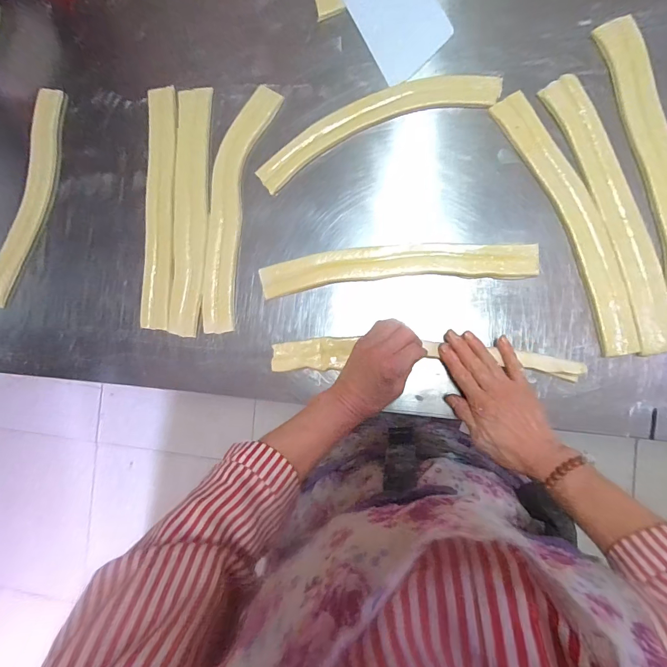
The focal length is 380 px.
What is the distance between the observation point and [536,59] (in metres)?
0.482

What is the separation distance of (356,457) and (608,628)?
29.7cm

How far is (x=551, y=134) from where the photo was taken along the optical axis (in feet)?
1.537

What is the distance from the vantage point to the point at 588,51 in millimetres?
465

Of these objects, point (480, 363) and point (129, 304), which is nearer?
point (480, 363)

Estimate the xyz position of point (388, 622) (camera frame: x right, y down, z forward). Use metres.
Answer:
(0.023, 0.122, 0.160)

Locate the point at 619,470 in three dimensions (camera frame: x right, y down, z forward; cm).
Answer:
(89.2, 42.9, 118.8)

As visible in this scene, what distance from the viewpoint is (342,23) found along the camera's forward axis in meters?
0.516

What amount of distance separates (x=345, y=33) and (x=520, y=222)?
34.7 centimetres

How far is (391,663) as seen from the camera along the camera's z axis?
5.88 inches

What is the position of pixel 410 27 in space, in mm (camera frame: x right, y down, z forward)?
(102, -404, 502)

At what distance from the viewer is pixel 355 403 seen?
16.05 inches

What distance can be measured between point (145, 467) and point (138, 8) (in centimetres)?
147.8

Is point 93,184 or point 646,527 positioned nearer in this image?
point 646,527

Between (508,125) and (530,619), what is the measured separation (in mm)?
509

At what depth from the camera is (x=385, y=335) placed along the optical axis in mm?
419

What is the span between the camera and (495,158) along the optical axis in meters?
0.481

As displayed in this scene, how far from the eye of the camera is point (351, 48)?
1.689 feet

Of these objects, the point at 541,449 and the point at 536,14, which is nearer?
the point at 541,449

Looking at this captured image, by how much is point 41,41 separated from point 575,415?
1019 mm

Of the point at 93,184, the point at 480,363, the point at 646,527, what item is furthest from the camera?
the point at 93,184

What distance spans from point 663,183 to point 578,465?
347 millimetres

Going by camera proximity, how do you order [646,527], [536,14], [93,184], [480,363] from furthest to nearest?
[93,184]
[536,14]
[480,363]
[646,527]
